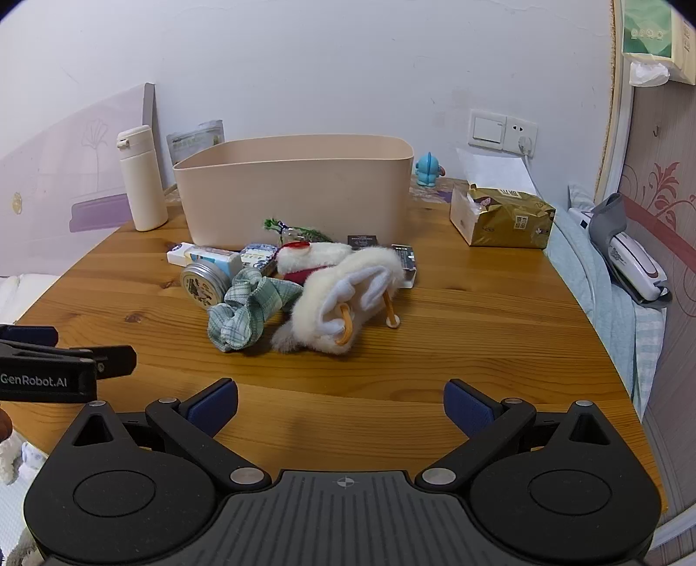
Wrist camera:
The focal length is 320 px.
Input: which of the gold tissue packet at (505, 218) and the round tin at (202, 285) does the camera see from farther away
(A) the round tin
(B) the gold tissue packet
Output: (B)
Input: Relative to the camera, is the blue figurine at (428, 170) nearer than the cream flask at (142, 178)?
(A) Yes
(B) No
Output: (B)
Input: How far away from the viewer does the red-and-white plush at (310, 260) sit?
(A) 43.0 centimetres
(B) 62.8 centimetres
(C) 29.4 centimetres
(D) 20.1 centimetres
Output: (C)
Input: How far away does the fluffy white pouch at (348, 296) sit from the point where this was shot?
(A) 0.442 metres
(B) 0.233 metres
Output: (B)
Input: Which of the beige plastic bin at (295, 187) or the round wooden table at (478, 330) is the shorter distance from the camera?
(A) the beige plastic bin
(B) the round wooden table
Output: (B)
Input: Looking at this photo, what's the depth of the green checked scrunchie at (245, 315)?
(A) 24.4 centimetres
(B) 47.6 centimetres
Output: (A)
